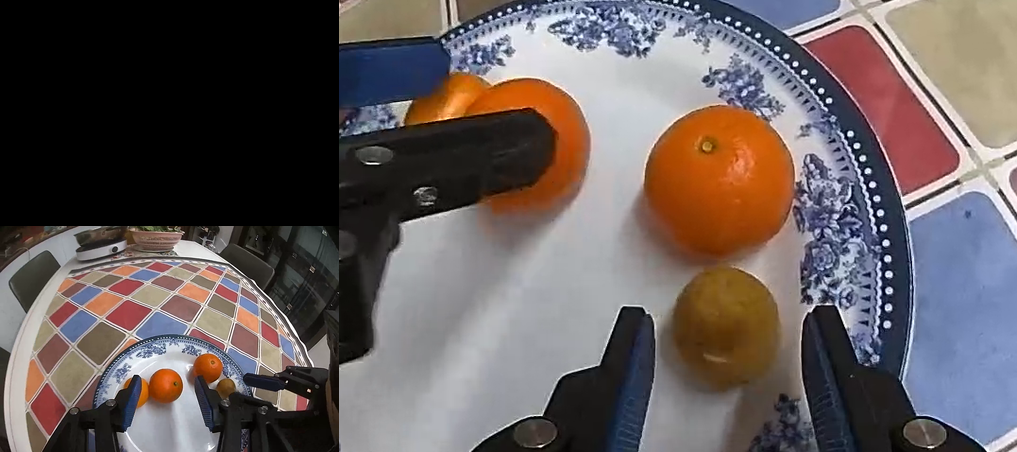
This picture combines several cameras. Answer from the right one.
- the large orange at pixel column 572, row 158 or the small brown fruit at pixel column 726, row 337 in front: the small brown fruit
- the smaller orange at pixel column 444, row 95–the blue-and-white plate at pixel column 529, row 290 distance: 6.8 cm
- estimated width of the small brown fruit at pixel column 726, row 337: 2.7 cm
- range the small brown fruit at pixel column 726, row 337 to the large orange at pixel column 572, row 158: 6.8 cm
